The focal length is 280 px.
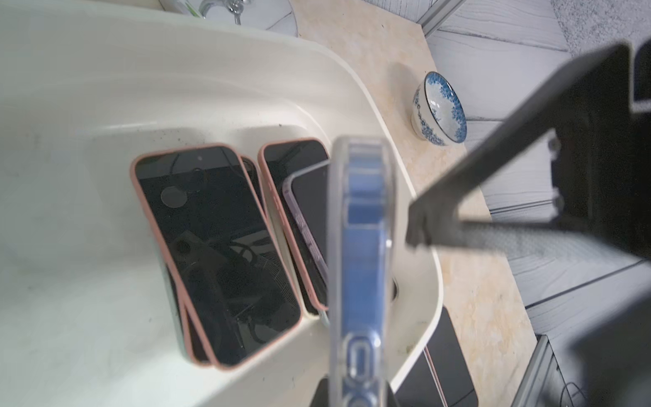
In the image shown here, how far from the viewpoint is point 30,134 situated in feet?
0.599

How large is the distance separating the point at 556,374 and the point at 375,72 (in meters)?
0.700

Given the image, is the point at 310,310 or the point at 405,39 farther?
the point at 405,39

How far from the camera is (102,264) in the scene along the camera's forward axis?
0.185 m

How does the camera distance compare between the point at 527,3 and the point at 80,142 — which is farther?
the point at 527,3

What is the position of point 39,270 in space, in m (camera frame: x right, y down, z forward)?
(-0.162, 0.036, 0.167)

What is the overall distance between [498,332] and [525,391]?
4.25 inches

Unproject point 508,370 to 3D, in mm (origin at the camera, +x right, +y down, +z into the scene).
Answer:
(329, 280, 460)

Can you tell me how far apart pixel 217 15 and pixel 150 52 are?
0.381 ft

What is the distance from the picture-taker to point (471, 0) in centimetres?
59.7

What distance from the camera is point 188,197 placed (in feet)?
0.630

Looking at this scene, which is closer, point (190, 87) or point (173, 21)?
point (173, 21)

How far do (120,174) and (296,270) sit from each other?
0.144 m

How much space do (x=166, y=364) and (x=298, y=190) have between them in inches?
5.86

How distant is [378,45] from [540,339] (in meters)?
0.674

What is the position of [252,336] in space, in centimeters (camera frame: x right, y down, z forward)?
(-4.9, 8.5, 18.7)

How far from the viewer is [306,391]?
0.224 metres

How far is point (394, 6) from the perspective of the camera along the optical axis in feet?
1.917

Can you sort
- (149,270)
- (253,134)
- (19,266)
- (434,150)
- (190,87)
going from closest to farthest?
(19,266)
(149,270)
(190,87)
(253,134)
(434,150)

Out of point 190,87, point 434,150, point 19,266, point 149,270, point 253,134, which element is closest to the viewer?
point 19,266

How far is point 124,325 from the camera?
181 mm

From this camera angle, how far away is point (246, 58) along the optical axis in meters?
0.235

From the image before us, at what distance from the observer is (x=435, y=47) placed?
655mm
